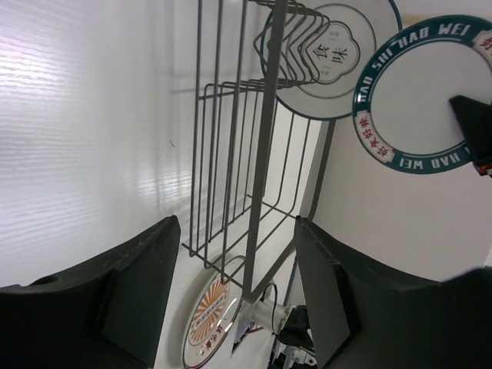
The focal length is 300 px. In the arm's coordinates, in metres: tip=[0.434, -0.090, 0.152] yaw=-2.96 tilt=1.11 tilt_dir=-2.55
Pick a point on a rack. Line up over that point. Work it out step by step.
Rack: pixel (234, 222)
Going straight down, the gripper lands at: (57, 164)
Offset right in the image ≈ 0.246 m
Offset up in the image ≈ -0.212 m
Image right, in the arm's axes = (cos(yaw), sin(yaw)) = (cos(-2.96), sin(-2.96)) = (-0.984, -0.181)
Image up, in the arm's axes = (-sin(yaw), cos(yaw)) = (0.181, -0.984)
Move = offset right × image right + offset up × image up = 0.246 × (-0.984, -0.181) + (-0.212) × (0.181, -0.984) = (-0.280, 0.164) m
Goal = tip + move = (0.434, -0.090) + (-0.280, 0.164) = (0.154, 0.074) m
Length of the move = √((-0.280)² + 0.164²) = 0.324 m
Lined up to begin with (within 0.02 m)? 0.324 ≥ 0.02, so no
